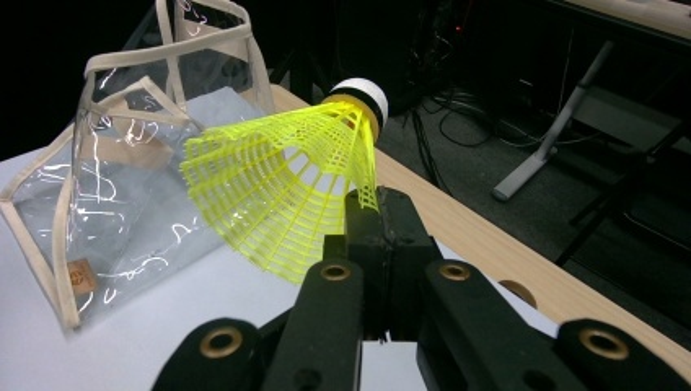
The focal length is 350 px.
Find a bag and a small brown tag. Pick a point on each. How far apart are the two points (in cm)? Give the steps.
Bag: at (108, 227), depth ≈ 36.4 cm
Small brown tag: at (82, 277), depth ≈ 32.0 cm
Offset in the image plane ≈ 4.3 cm
Depth offset = 36.4 − 32.0 = 4.4 cm
Distance = √(offset in the image plane² + depth offset²) = √(4.3² + 4.4²) = 6.2 cm
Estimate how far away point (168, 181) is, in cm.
44.4
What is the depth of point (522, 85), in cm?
189.0
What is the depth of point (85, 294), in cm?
31.8
